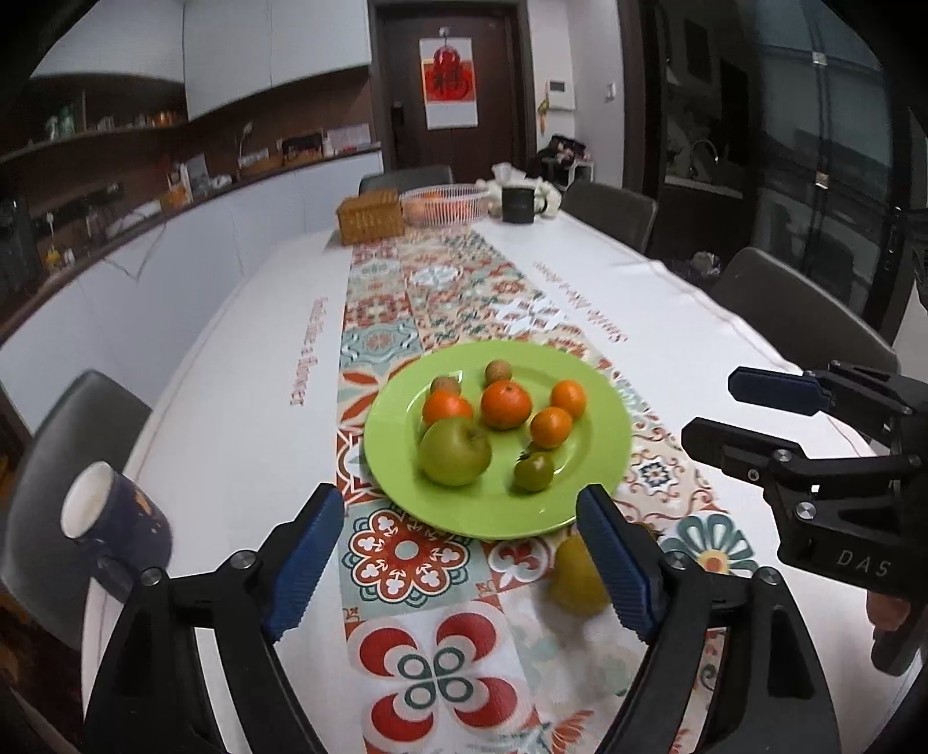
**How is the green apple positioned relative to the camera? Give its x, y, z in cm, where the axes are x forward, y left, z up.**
(23.0, 0.4, -3.8)

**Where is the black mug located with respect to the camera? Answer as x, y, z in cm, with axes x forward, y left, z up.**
(78.7, -14.6, 46.8)

